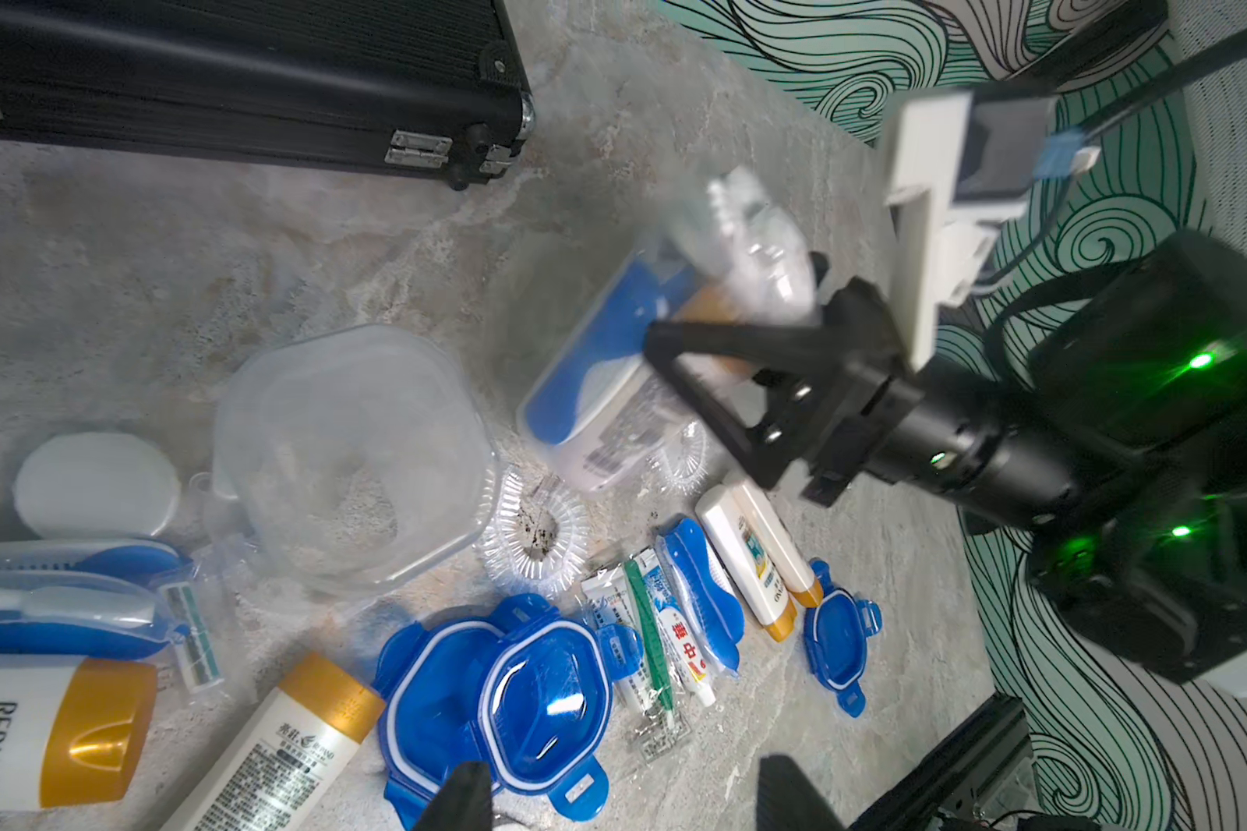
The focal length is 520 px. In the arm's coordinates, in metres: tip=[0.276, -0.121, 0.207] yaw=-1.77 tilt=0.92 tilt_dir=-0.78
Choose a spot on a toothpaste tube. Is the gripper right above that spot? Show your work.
Toothpaste tube: pixel (687, 652)
Where the gripper would land: (378, 683)
Gap right in the image ≈ 0.192 m
Gap up in the image ≈ 0.008 m
Image right, in the arm's axes = (cos(yaw), sin(yaw)) = (cos(-1.77), sin(-1.77)) = (-0.198, -0.980)
Image up, in the arm's axes = (-sin(yaw), cos(yaw)) = (0.980, -0.198)
Move = gap right × image right + gap up × image up = 0.192 × (-0.198, -0.980) + 0.008 × (0.980, -0.198) = (-0.030, -0.190) m
New position = tip + move = (0.276, -0.121) + (-0.030, -0.190) = (0.246, -0.311) m
Length of the move = √((-0.030)² + (-0.190)²) = 0.192 m
Lined up (within 0.02 m)? 0.192 ≥ 0.02, so no
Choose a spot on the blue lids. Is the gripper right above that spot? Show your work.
Blue lids: pixel (499, 696)
Where the gripper would land: (378, 683)
Gap right in the image ≈ 0.059 m
Gap up in the image ≈ -0.009 m
Image right, in the arm's axes = (cos(yaw), sin(yaw)) = (cos(-1.77), sin(-1.77)) = (-0.198, -0.980)
Image up, in the arm's axes = (-sin(yaw), cos(yaw)) = (0.980, -0.198)
Move = gap right × image right + gap up × image up = 0.059 × (-0.198, -0.980) + (-0.009) × (0.980, -0.198) = (-0.021, -0.056) m
New position = tip + move = (0.276, -0.121) + (-0.021, -0.056) = (0.255, -0.177) m
Length of the move = √((-0.021)² + (-0.056)²) = 0.060 m
Lined up (within 0.02 m)? 0.060 ≥ 0.02, so no
